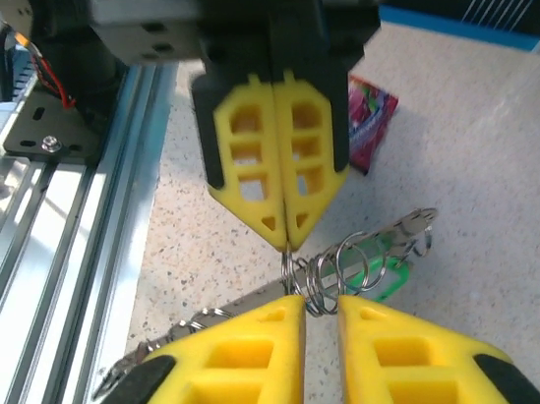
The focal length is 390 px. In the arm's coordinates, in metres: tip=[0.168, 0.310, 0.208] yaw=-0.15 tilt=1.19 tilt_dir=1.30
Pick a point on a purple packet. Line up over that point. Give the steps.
Purple packet: pixel (369, 125)
Spot straight below the gripper: below the picture
Offset right in the picture ≈ 0.105 m
Offset up in the picture ≈ 0.276 m
Picture right, in the arm's axes = (cos(yaw), sin(yaw)) = (cos(-0.15), sin(-0.15)) = (0.989, -0.149)
Picture up, in the arm's axes = (-sin(yaw), cos(yaw)) = (0.149, 0.989)
Move = offset right × picture right + offset up × picture up = 0.105 × (0.989, -0.149) + 0.276 × (0.149, 0.989) = (0.145, 0.257) m
Goal = tip + move = (0.168, 0.310) + (0.145, 0.257) = (0.313, 0.567) m
Length of the move = √(0.145² + 0.257²) = 0.295 m
Lined up to begin with (within 0.02 m)? 0.295 ≥ 0.02, so no
